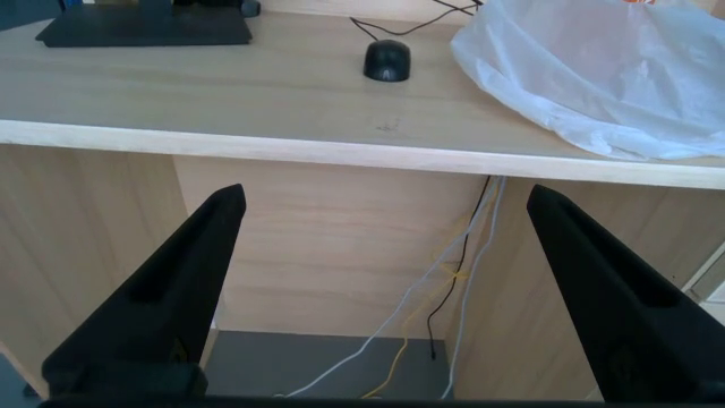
Prompt: To grasp the black computer mouse at <386, 68>, what opening width is needed (inches)?
Response: roughly 1.8 inches

Prompt: please estimate depth for the black computer mouse at <386, 68>
Report lengths in inches.
Response: roughly 14.5 inches

